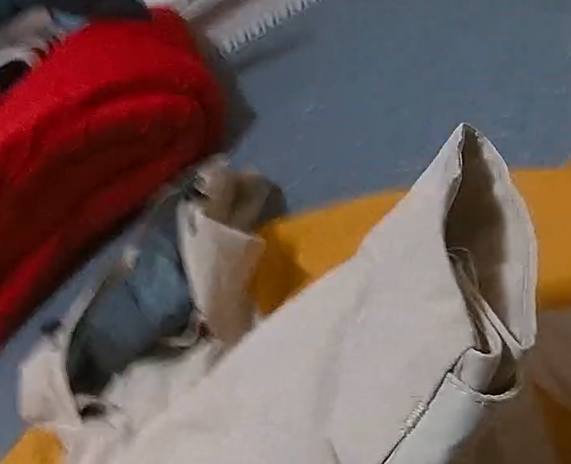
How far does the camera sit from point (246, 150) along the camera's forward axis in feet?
1.980

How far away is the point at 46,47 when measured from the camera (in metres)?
0.679

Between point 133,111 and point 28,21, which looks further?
point 28,21

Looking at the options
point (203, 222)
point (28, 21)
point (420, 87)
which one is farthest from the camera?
point (28, 21)

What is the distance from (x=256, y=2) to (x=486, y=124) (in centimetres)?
77.6

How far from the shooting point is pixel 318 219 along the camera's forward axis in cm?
37.9

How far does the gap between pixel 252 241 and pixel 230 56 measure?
798mm

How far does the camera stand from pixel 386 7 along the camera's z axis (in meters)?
0.737

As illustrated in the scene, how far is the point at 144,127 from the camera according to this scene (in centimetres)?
57.2

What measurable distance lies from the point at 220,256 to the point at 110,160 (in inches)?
13.88

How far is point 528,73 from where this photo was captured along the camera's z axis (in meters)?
0.403

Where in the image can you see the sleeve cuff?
(435, 452)

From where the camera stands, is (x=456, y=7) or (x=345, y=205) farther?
(x=456, y=7)

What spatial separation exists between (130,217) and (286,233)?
0.367 m

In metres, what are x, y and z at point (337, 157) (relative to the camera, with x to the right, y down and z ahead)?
(0.047, -0.070, 0.467)

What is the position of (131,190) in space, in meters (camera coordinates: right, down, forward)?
(-0.197, -0.060, 0.631)

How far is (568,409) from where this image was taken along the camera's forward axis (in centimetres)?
17.7

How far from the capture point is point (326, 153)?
1.598 ft
